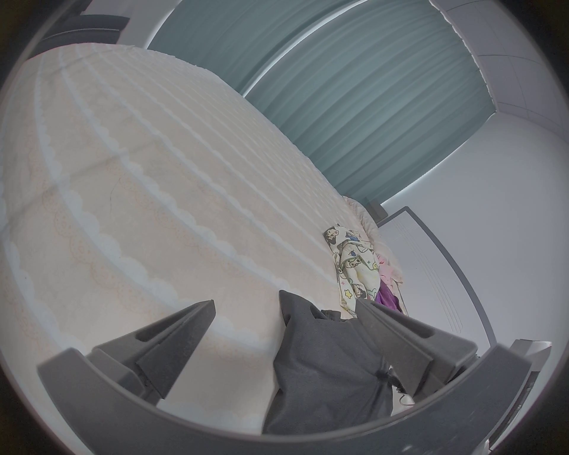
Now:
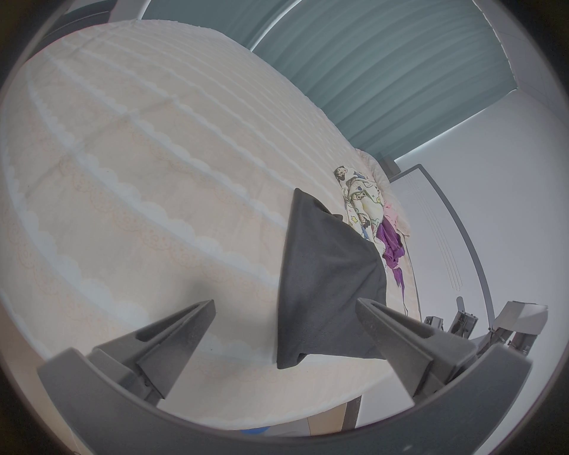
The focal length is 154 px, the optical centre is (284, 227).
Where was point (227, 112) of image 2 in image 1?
[191, 172]
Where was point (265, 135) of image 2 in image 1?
[239, 202]
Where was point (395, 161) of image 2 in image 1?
[381, 205]
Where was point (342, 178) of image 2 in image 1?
[333, 241]
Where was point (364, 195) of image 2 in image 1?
[359, 262]
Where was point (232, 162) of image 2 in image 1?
[182, 256]
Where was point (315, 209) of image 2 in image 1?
[300, 315]
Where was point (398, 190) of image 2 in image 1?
[387, 235]
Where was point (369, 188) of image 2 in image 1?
[364, 253]
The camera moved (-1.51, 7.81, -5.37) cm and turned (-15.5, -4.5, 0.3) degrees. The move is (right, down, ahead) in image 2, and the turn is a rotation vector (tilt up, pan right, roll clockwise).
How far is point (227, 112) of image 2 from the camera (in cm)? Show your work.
In image 1: (191, 172)
Lens distortion: too large to triangulate
Estimated depth: about 22.2 cm
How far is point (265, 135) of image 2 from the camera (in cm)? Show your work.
In image 1: (239, 202)
Lens distortion: too large to triangulate
Estimated depth: about 27.0 cm
